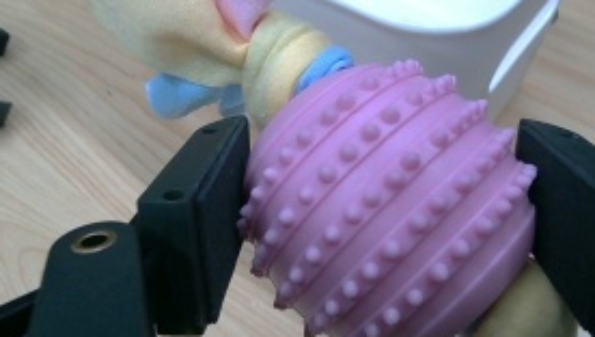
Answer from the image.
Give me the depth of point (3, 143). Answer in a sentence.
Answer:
The camera depth at point (3, 143) is 337 millimetres.
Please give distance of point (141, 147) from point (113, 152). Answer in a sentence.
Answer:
Point (141, 147) and point (113, 152) are 18 millimetres apart.
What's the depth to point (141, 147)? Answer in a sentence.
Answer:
Point (141, 147) is at a depth of 323 millimetres.
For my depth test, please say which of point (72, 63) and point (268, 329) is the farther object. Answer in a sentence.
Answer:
Of point (72, 63) and point (268, 329), the more remote from the camera is point (72, 63).
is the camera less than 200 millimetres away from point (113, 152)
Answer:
no
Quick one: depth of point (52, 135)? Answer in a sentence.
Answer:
The range from the camera to point (52, 135) is 337 millimetres.
